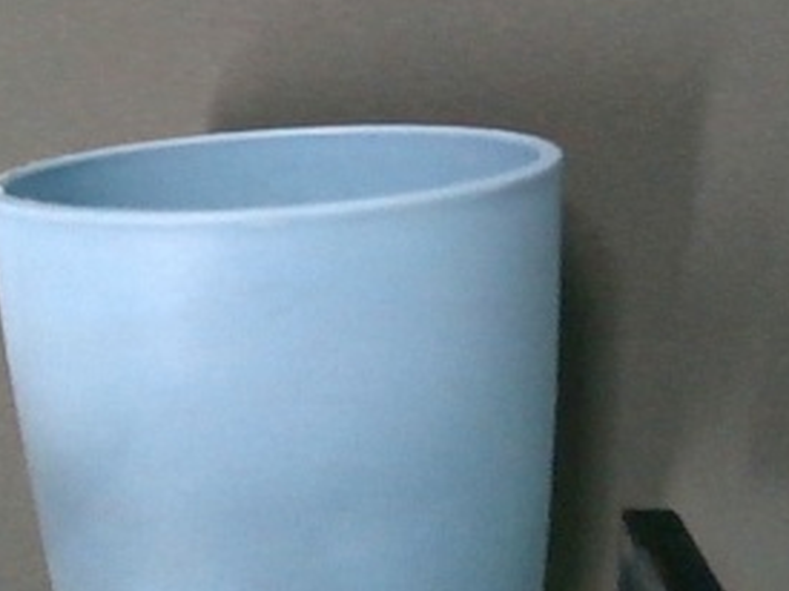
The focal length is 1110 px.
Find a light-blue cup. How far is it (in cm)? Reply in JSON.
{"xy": [276, 334], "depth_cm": 13.1}
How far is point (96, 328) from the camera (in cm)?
13.8
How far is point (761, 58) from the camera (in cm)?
18.1
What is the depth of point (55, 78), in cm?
21.0
